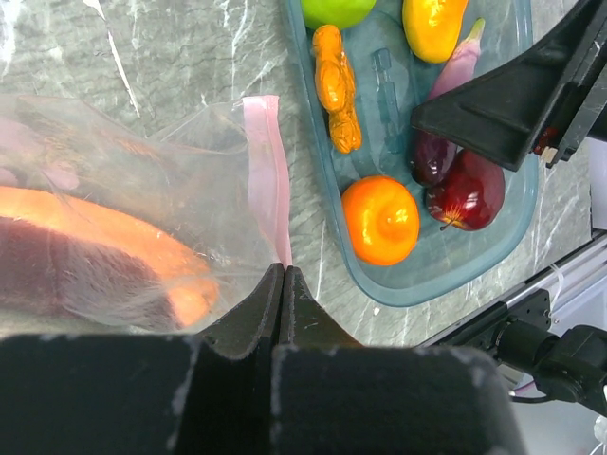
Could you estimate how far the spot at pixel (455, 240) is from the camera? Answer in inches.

Roughly 18.2 in

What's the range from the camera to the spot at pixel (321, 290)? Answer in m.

Roughly 0.388 m

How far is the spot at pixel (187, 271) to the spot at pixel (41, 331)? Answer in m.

Roughly 0.105 m

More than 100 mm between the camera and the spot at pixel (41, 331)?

Yep

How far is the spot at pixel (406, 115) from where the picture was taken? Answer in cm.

Roughly 39.9 cm

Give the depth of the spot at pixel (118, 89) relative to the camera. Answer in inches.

Roughly 11.1 in

